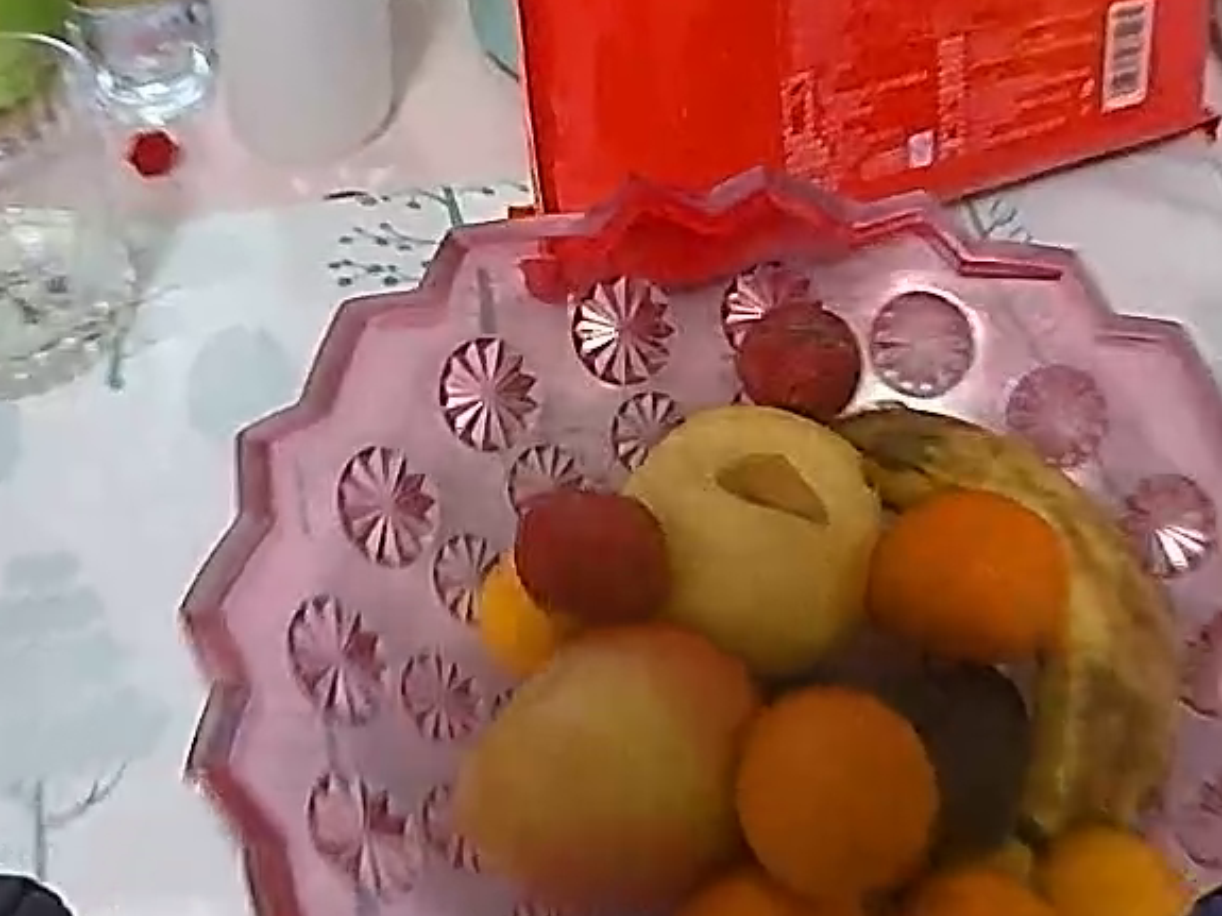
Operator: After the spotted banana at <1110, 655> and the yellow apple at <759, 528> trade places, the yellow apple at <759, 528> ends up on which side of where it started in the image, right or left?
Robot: right
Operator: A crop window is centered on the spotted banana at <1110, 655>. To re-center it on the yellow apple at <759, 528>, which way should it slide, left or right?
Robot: left
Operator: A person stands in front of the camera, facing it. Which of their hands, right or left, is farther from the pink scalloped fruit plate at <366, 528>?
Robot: left
